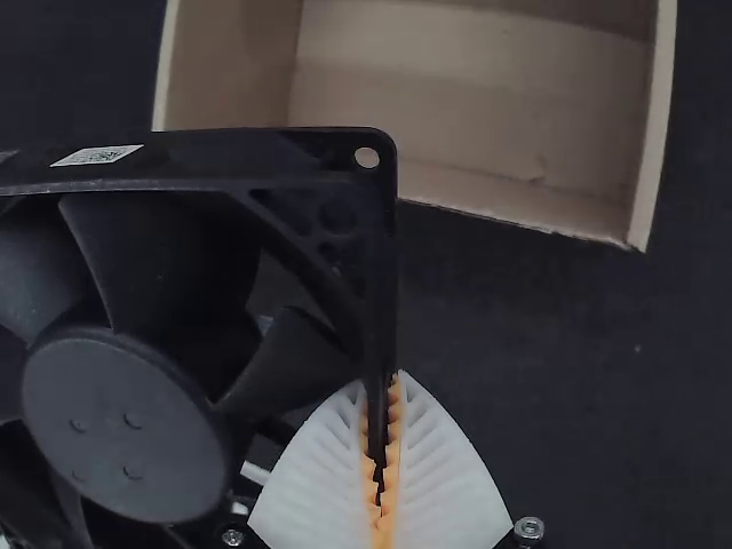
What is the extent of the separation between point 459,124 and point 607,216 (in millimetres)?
82

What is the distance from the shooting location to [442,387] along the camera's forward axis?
0.299 m

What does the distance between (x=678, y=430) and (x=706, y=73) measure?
6.36 inches

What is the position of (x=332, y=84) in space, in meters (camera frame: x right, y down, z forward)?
(-0.020, -0.097, 0.285)

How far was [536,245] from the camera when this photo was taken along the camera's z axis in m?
0.266

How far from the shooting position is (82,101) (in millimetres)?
363

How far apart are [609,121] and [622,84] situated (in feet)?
0.059

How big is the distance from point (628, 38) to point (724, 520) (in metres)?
0.235

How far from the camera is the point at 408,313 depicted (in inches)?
11.72

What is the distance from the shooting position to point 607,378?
0.264 metres

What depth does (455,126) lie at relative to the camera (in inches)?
10.45

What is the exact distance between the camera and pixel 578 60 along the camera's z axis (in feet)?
0.777

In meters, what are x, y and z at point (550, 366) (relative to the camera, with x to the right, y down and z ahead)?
(0.079, 0.035, 0.274)

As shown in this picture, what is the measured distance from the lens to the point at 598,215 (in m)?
0.218

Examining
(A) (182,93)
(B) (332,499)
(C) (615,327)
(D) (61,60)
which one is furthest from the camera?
(D) (61,60)

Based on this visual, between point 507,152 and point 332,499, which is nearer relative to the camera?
point 332,499

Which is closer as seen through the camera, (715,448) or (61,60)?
(715,448)

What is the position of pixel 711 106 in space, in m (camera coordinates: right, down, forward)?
(0.143, -0.077, 0.219)

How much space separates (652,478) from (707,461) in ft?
0.098

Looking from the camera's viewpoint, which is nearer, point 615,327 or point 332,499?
point 332,499

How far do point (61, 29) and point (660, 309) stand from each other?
0.419 meters

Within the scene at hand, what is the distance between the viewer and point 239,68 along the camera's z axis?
0.251 meters

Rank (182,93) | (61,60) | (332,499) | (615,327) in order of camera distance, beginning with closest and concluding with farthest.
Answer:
(332,499)
(182,93)
(615,327)
(61,60)
